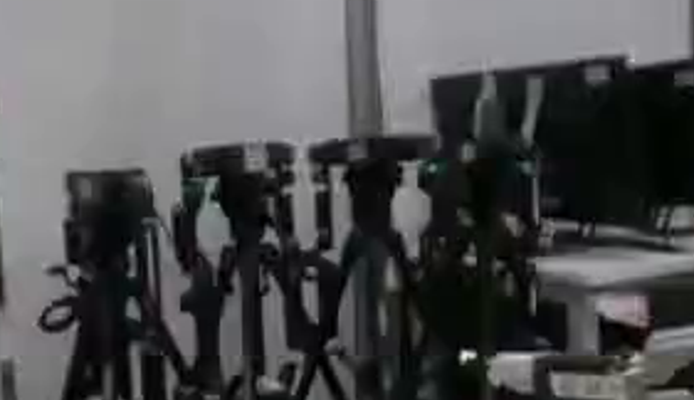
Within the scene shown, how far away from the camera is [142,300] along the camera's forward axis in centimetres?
116.6

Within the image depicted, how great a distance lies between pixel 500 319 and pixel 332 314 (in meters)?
0.31

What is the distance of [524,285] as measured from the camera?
5.289 feet

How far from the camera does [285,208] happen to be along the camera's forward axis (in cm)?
155.1

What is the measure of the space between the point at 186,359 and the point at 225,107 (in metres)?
0.62

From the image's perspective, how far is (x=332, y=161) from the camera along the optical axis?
5.164 ft

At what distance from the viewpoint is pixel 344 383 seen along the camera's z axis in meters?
1.66

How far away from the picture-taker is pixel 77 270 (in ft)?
4.12

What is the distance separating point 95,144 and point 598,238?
47.26 inches

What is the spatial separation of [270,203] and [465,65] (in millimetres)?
984

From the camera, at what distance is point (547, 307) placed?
1736 millimetres

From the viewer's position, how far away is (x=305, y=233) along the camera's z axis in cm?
176.5

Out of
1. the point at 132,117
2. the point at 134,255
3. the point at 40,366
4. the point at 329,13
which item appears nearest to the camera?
the point at 134,255

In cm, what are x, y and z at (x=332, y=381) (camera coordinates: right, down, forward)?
(-3.0, 33.8, 152.3)

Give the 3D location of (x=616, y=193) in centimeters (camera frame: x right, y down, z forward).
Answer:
(55.3, -0.7, 187.1)

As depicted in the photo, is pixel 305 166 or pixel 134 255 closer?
pixel 134 255

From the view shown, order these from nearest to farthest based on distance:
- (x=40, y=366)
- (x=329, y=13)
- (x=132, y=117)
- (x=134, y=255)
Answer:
(x=134, y=255) < (x=40, y=366) < (x=132, y=117) < (x=329, y=13)

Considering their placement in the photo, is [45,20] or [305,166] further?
[305,166]

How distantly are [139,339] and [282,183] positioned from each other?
47.7 cm

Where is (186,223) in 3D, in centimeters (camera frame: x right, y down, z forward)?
(-25.4, 3.6, 126.9)

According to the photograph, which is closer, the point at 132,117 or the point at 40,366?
the point at 40,366

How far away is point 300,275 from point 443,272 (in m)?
0.26

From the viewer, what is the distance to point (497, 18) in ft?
7.54
